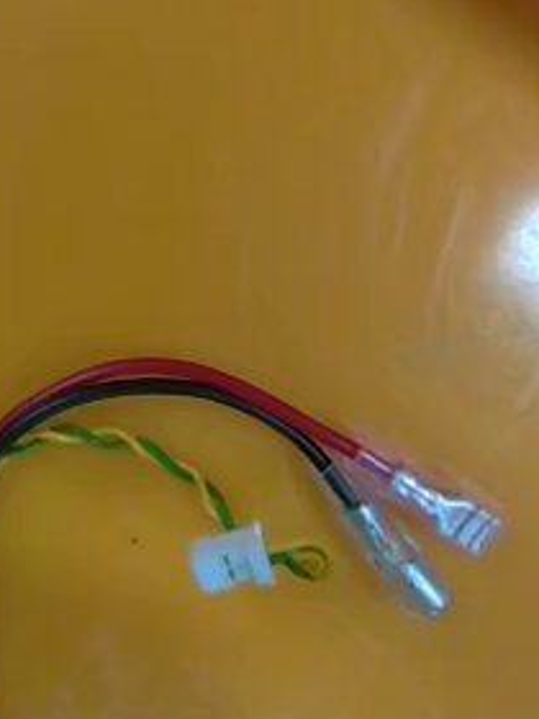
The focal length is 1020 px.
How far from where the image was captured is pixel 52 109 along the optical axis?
114 mm

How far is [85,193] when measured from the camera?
0.381 ft

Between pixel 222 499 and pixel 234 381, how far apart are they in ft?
0.049

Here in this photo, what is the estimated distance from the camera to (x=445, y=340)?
0.415 ft

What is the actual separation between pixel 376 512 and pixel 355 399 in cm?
1.4

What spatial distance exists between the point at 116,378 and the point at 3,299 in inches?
0.65

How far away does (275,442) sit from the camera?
0.126 m

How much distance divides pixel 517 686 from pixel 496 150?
6.9cm

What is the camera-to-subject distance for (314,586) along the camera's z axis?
13.0cm

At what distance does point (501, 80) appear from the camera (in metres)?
0.122

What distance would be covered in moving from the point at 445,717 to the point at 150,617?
4.1 cm

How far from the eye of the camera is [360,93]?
0.119m

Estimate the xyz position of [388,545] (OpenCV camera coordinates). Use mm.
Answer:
(15, 23, 130)

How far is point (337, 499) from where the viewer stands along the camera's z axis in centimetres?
12.8

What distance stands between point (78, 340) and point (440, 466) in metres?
0.047

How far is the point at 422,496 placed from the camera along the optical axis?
12.9 cm

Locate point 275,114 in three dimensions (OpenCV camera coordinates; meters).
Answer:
(0.001, -0.029, 0.118)

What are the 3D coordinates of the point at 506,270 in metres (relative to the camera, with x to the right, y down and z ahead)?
(0.028, -0.011, 0.126)
